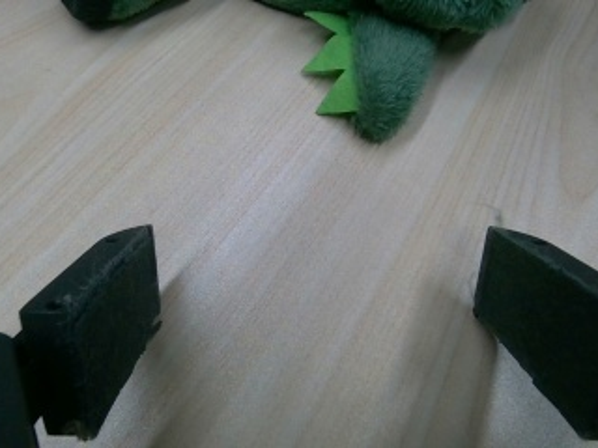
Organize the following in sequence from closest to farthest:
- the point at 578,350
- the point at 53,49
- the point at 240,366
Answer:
the point at 578,350 → the point at 240,366 → the point at 53,49

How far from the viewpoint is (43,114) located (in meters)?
0.131

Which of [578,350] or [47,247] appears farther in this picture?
[47,247]

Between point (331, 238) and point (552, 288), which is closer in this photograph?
point (552, 288)

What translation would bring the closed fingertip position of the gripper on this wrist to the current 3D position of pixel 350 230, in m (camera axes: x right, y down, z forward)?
(0.009, -0.006, 0.001)

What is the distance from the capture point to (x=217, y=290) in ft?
0.346

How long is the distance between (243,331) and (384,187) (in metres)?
0.058

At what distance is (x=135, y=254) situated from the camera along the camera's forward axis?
7.6 cm

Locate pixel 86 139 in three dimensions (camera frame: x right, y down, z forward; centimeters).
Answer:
(-6.8, -2.7, 12.7)

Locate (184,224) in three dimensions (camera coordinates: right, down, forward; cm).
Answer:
(-3.3, 0.0, 11.4)

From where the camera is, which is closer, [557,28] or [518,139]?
[518,139]

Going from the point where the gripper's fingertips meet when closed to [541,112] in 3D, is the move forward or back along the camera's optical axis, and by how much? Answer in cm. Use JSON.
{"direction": "forward", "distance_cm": 2.5}

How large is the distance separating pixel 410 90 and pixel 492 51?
0.051 meters

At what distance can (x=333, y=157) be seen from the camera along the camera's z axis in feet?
0.415

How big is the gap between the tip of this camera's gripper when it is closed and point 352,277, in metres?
0.013

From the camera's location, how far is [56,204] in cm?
11.5

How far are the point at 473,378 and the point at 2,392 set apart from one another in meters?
0.094

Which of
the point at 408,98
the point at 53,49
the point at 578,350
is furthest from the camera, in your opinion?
the point at 53,49

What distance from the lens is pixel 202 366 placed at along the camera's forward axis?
9.6 centimetres

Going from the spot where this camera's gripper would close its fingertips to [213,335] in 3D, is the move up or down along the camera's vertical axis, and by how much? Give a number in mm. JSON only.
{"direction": "down", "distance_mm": 20}

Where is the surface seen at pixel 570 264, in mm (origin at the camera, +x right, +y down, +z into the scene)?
(46, 7, 71)

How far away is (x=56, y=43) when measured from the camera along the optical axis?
0.147 m

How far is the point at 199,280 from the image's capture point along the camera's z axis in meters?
0.106

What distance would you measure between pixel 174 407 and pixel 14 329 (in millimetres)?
46

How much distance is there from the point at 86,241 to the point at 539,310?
0.357ft

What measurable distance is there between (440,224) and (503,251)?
0.114ft

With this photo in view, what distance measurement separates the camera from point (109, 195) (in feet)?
0.385
